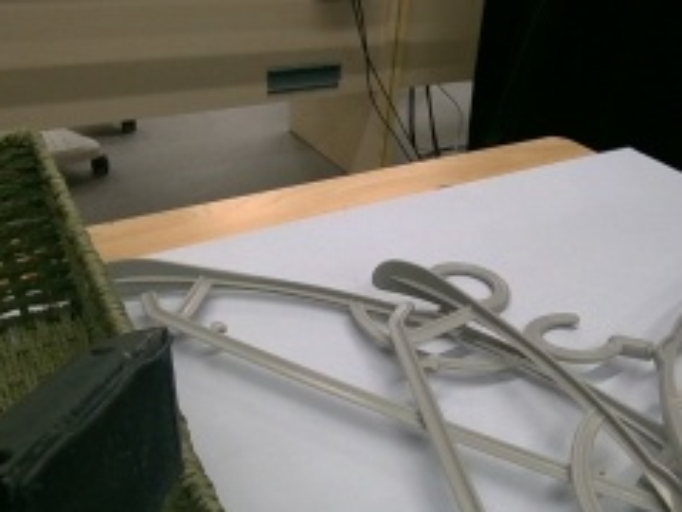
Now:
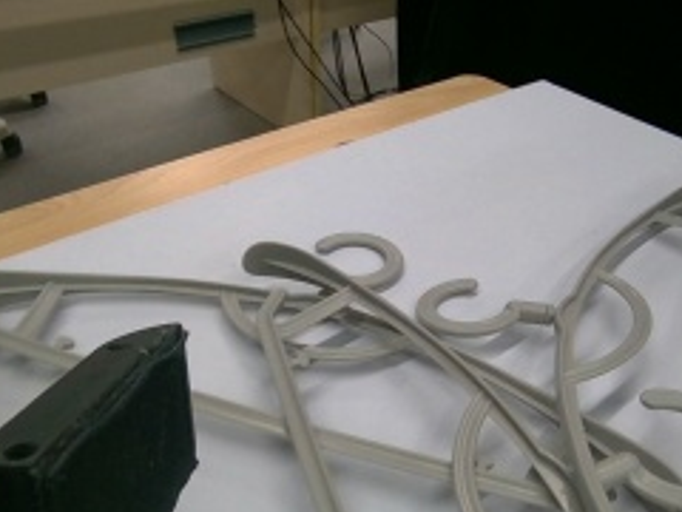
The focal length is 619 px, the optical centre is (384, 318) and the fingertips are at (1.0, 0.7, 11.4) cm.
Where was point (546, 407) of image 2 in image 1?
[648, 430]
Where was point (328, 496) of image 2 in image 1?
[462, 480]
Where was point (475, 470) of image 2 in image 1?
[592, 473]
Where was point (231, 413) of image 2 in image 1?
[373, 404]
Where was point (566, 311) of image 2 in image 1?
[666, 349]
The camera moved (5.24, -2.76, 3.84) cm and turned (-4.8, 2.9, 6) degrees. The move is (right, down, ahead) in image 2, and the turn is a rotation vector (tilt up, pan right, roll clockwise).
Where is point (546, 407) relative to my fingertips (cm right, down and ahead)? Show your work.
Match in image 1: (648, 430)
Lens distortion: small
Corrected for the turn = (648, 430) rotated by (4.8, -2.9, -6) degrees = (617, 350)
Shift in x = 617 - 546 = 71 px
Pixels from centre = 617 - 384 = 233 px
Depth = (focal length × move right - pixels from centre × move ahead) / shift = (619 × 5.24 - 233 × 3.84) / 71 = (3243.56 - 894.72) / 71 = 2348.84 / 71 = 33.1 cm
Right of the camera = (x - centre x) × depth / focal length = (546 - 384) × 33.1 / 619 = 8.7 cm
Down from the camera = (y - centre y) × depth / focal length = (407 - 318) × 33.1 / 619 = 4.8 cm
From the fingertips = (right, down, depth) - fingertips = (8.7, 4.8, 33.1) - (1.0, 0.7, 11.4) = (7.7, 4.1, 21.7) cm
Would the fingertips close on that exact spot? no
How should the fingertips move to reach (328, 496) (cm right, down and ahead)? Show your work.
Match in image 1: (462, 480)
Lens distortion: small
Corrected for the turn = (462, 480) rotated by (4.8, -2.9, -6) degrees = (443, 418)
Shift in x = 443 - 328 = 115 px
Pixels from centre = 443 - 384 = 59 px
Depth = (focal length × move right - pixels from centre × move ahead) / shift = (619 × 5.24 - 59 × 3.84) / 115 = (3243.56 - 226.56) / 115 = 3017 / 115 = 26.2 cm
Right of the camera = (x - centre x) × depth / focal length = (328 - 384) × 26.2 / 619 = -2.4 cm
Down from the camera = (y - centre y) × depth / focal length = (496 - 318) × 26.2 / 619 = 7.5 cm
From the fingertips = (right, down, depth) - fingertips = (-2.4, 7.5, 26.2) - (1.0, 0.7, 11.4) = (-3.4, 6.8, 14.8) cm
Would the fingertips close on that exact spot? no
